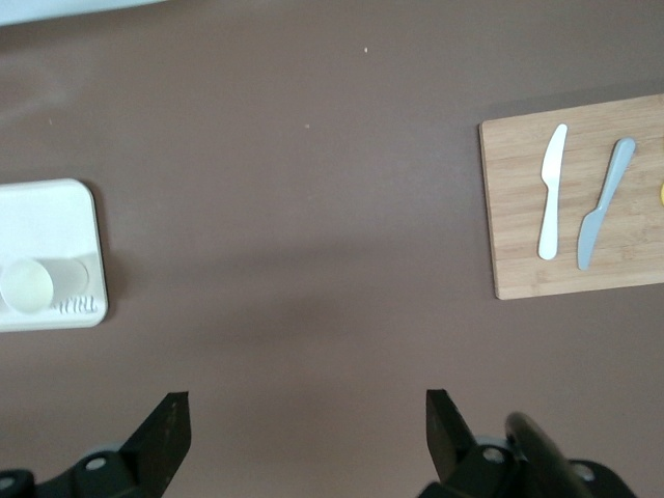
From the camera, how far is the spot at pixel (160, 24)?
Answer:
55.5 centimeters
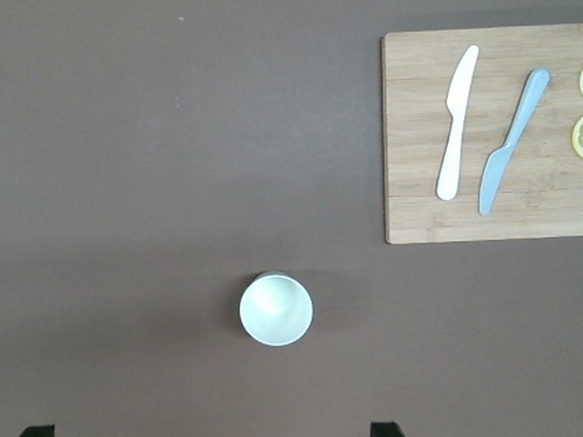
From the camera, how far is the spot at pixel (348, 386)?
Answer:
66.1 centimeters
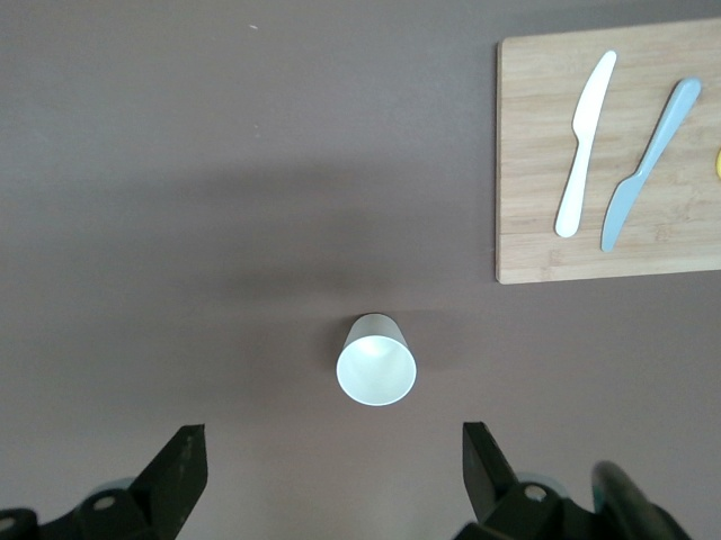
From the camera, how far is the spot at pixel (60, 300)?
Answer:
48.9 centimeters
